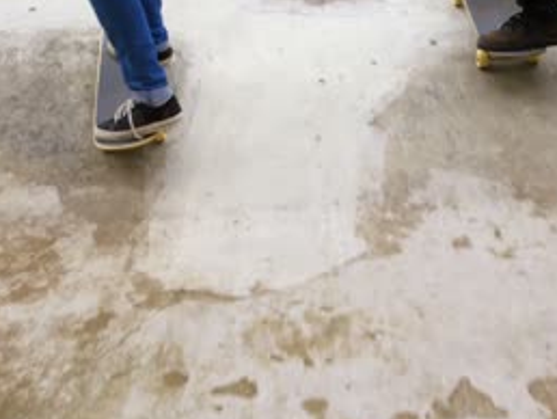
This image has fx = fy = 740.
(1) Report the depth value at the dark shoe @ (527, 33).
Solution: 7.3 ft
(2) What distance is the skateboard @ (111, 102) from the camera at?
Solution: 7.3 ft
